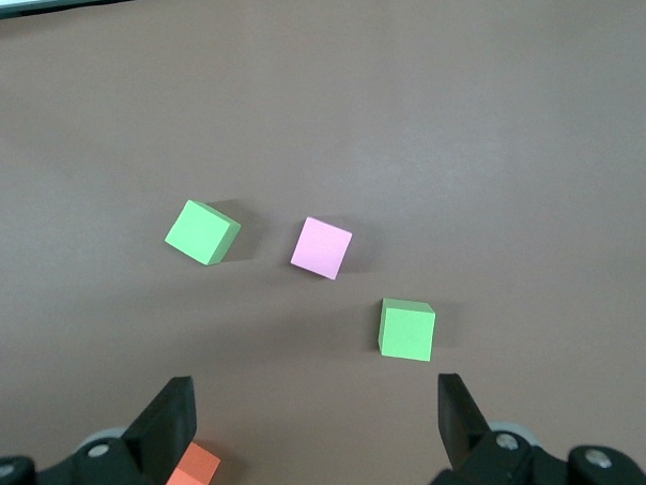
how much sideways and how much vertical for the gripper to target the green block at column 203, row 232
I need it in centimeters.
Roughly 15.7 centimeters left and 1.6 centimeters up.

would 70 centimeters of forward travel leave the gripper short of the pink block at column 322, row 244
No

From the tips of the fingers, how far forward along the approach axis is the green block at column 203, row 232? I need it in centimeters.
Something like 34.4 centimeters.

is it lined up with the pink block at column 322, row 244 within 3 centimeters or not
Yes

